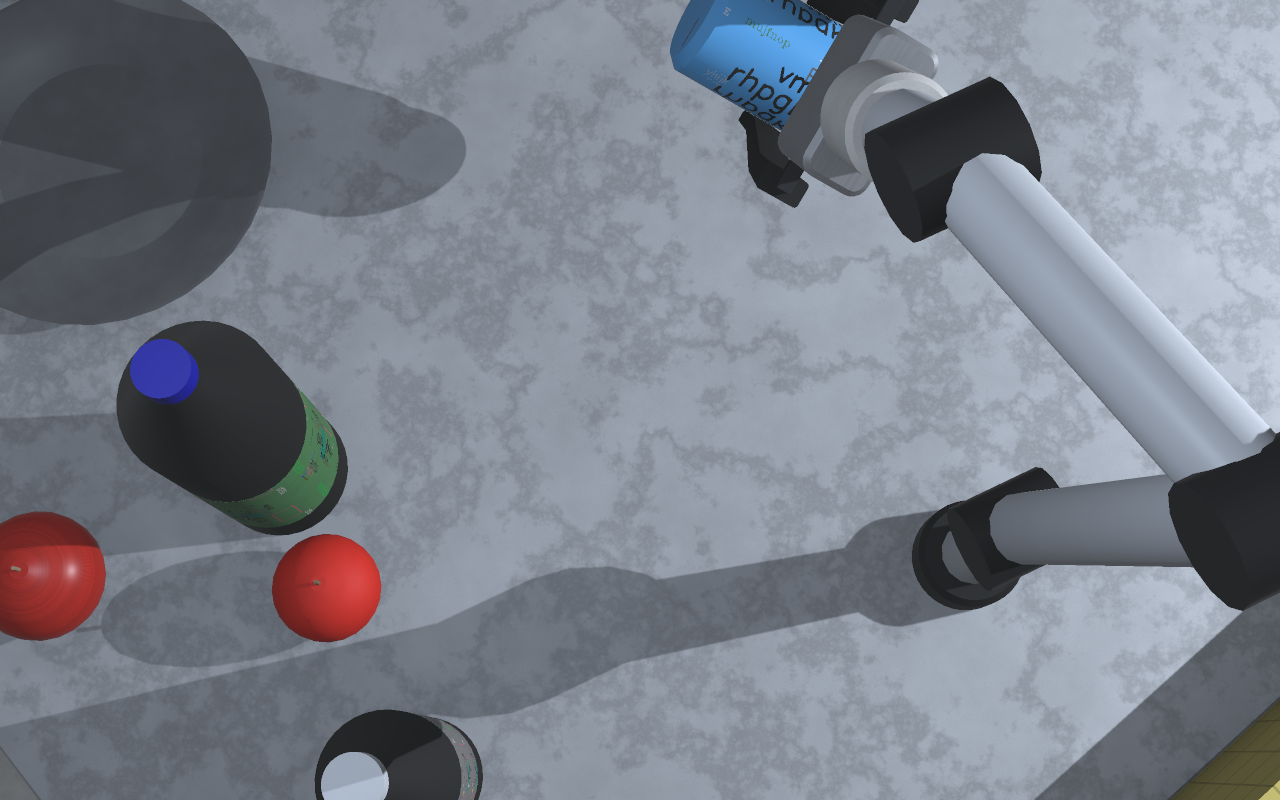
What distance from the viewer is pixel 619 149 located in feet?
4.00

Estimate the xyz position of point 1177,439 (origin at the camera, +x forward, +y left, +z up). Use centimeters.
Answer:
(66.1, -20.2, -1.5)

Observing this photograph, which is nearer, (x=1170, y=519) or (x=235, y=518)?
(x=1170, y=519)

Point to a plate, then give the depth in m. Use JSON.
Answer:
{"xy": [122, 155], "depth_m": 1.210}

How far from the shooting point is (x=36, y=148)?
3.972 ft

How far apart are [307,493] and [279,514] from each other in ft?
0.07

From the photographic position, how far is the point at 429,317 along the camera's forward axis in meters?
1.19

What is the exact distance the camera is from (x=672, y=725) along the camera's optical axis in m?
1.14

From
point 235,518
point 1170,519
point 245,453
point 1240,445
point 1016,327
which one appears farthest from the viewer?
point 1016,327

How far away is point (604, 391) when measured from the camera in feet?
3.88

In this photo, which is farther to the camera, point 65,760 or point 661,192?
point 661,192

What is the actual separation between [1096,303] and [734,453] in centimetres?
50.7

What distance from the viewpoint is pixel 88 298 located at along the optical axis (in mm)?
1177

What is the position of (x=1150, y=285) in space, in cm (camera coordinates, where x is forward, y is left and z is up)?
(120.1, -34.8, 7.8)

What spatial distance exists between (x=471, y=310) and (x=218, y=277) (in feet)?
0.57

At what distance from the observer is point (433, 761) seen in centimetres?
93.4

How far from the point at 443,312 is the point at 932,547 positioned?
1.187 feet

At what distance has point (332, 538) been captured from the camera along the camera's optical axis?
1.11m
